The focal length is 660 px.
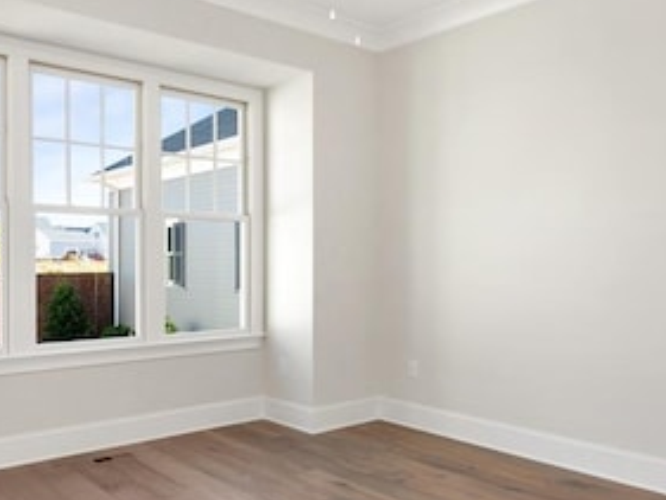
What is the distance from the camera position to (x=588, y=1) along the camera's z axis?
12.6 feet

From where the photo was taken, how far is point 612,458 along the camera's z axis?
144 inches

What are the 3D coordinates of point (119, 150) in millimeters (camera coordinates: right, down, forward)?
(-1428, -654, 4299)

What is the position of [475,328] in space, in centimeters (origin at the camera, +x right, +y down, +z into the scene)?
(91, 52, 435)

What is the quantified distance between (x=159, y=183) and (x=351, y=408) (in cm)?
210

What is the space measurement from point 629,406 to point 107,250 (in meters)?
3.28

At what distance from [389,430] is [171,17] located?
9.96ft

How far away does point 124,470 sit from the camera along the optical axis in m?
3.60

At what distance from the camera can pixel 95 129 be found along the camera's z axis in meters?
4.19

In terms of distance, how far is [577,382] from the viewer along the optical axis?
3842 mm

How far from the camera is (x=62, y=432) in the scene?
3823 mm

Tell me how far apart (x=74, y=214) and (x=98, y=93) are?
811 millimetres

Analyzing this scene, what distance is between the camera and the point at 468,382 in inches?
172

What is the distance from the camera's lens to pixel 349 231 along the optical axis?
4831mm

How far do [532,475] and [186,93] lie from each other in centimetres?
333

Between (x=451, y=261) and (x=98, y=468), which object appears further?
(x=451, y=261)

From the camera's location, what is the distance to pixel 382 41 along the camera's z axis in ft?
16.3

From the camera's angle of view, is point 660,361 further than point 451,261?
No

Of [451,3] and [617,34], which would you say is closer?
[617,34]

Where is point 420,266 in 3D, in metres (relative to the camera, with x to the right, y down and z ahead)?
(0.60, 0.13, 4.70)

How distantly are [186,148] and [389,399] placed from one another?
236 centimetres
